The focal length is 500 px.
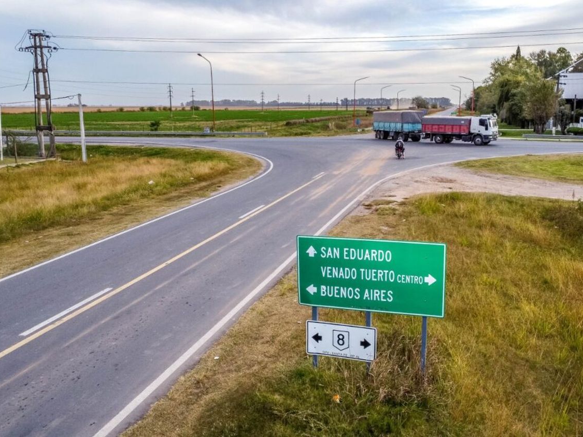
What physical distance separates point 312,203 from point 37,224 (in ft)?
31.3

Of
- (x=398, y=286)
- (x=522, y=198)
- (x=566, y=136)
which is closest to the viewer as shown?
(x=398, y=286)

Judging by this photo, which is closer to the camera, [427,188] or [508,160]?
[427,188]

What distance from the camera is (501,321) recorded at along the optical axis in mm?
8625

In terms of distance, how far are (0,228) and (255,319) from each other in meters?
11.4

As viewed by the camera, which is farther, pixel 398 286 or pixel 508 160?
pixel 508 160

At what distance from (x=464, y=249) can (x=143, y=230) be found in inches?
380

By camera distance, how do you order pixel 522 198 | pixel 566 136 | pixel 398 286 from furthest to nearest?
pixel 566 136 → pixel 522 198 → pixel 398 286

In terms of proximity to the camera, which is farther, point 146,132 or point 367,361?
point 146,132

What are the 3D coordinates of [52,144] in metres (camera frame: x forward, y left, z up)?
(40.71, 19.00, 5.92)

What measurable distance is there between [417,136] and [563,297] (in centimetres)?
3620

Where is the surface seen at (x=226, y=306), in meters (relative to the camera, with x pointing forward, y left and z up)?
(9.53, 1.23, -1.68)

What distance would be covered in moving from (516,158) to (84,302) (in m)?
29.1

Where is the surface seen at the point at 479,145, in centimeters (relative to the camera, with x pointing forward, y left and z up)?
(4035, -1556, 604)

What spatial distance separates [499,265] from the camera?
11.7m

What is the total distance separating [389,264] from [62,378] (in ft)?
16.0

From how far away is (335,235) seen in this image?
13998 millimetres

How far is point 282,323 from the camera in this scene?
28.4 feet

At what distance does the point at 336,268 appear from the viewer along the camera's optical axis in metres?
6.34

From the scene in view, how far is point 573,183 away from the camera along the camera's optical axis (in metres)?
22.9

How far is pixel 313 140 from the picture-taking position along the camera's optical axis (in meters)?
48.9

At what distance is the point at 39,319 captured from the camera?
30.2ft

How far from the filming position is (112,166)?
3230 centimetres
